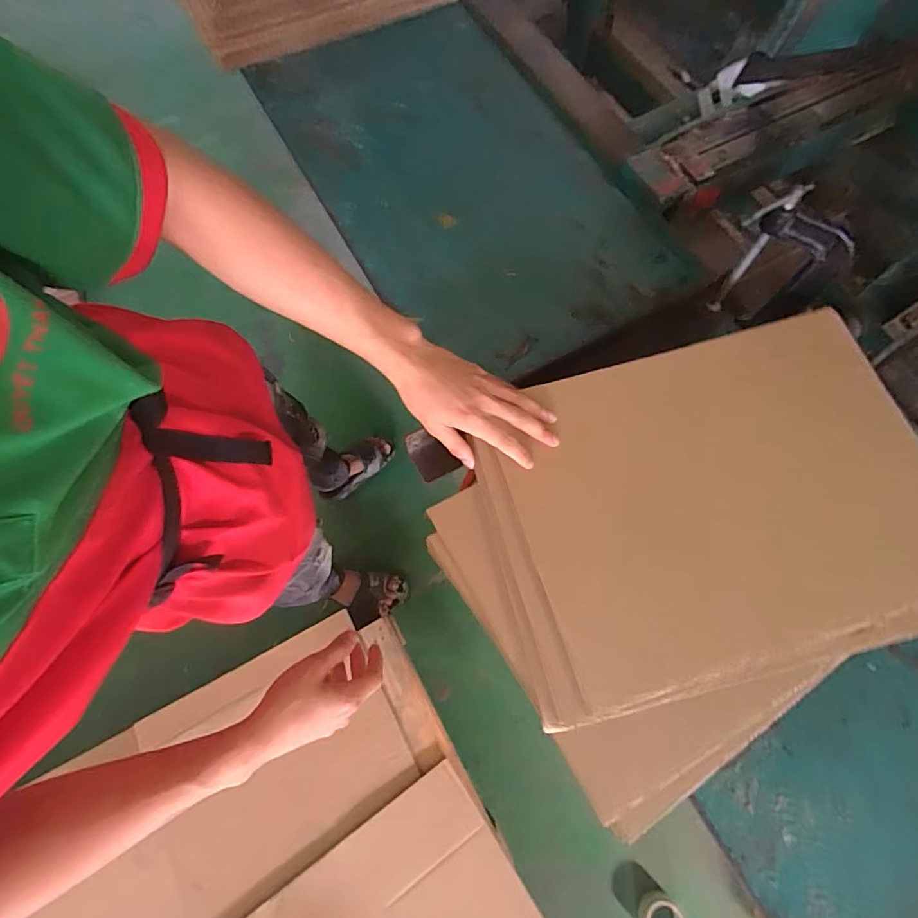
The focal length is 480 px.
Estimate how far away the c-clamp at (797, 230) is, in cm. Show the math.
Edge pixels: (710, 310), (831, 220)
True span ≈ 18.0 cm
Span in the image = √((831 − 710)² + (310 − 220)²) = 151 px
Depth = focal length × true span / span in the image = 480 × 18.0 / 151 = 57.2 cm
